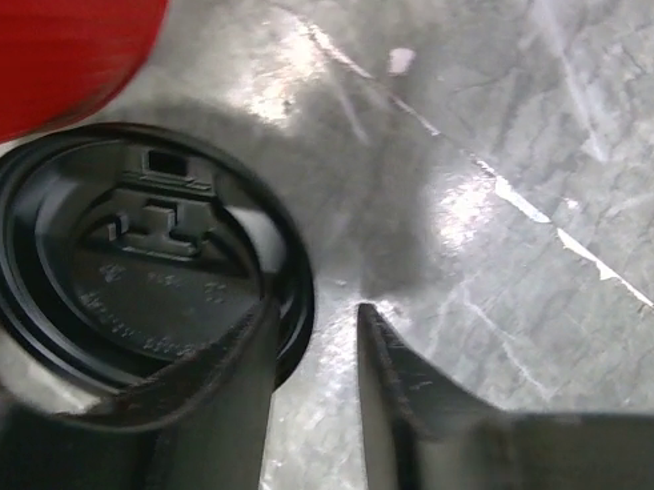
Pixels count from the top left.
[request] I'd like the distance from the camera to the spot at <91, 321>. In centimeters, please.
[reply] 16.3
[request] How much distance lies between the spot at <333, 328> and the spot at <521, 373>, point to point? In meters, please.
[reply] 0.062
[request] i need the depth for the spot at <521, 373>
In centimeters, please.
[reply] 16.5
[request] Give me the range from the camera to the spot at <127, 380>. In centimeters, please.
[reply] 16.6
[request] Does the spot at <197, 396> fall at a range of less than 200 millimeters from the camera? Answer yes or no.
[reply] yes
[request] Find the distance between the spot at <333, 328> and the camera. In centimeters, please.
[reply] 16.5
